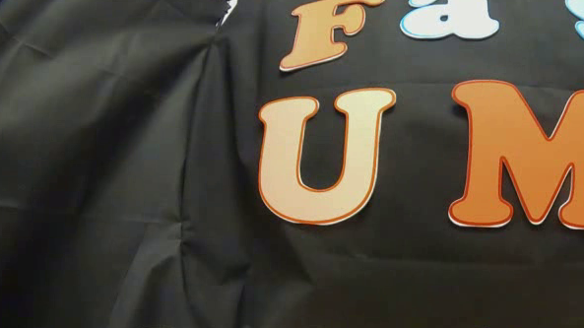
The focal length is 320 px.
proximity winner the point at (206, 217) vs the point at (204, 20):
the point at (206, 217)
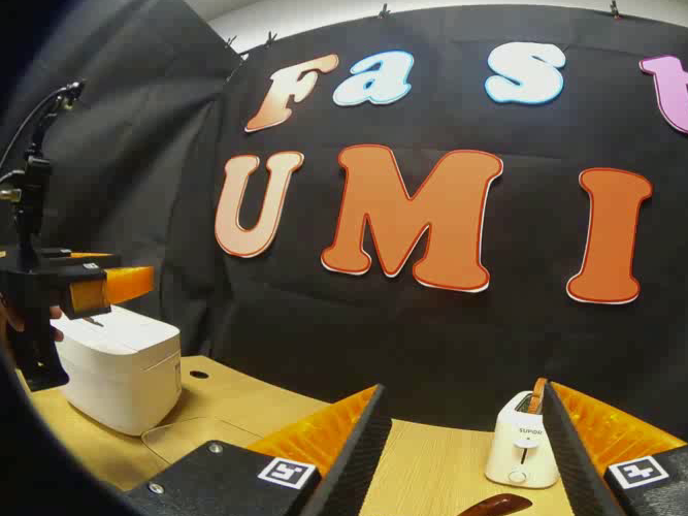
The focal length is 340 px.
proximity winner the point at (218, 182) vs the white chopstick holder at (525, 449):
the white chopstick holder at (525, 449)
